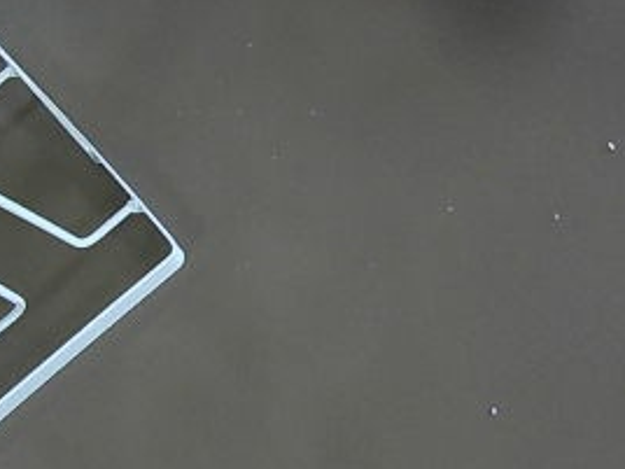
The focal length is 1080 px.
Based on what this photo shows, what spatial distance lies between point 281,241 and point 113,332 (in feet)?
0.236

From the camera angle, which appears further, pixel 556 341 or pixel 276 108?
pixel 276 108

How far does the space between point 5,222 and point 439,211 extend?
168 millimetres

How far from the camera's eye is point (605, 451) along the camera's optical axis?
378 millimetres

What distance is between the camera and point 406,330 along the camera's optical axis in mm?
398

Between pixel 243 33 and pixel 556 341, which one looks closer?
pixel 556 341

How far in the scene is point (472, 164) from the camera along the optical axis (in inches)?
16.27

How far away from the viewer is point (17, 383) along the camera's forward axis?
40.6cm

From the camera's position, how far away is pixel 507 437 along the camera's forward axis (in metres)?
0.383

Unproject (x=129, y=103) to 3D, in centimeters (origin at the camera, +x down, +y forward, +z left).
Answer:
(-5.2, 43.4, 7.3)

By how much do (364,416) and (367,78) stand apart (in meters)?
0.132

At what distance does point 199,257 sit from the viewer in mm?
413

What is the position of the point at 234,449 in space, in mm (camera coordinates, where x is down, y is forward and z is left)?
(78, 391, 28)

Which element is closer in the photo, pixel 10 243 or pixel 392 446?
pixel 392 446

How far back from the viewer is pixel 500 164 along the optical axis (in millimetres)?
412

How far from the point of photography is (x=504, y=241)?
40.3 cm

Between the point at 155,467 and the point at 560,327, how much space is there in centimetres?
15.6

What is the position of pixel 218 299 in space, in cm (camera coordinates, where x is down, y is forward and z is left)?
(2.5, 40.8, 3.6)

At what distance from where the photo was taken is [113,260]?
1.365 ft

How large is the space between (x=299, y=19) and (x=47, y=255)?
0.446 ft

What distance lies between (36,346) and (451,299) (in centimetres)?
15.7
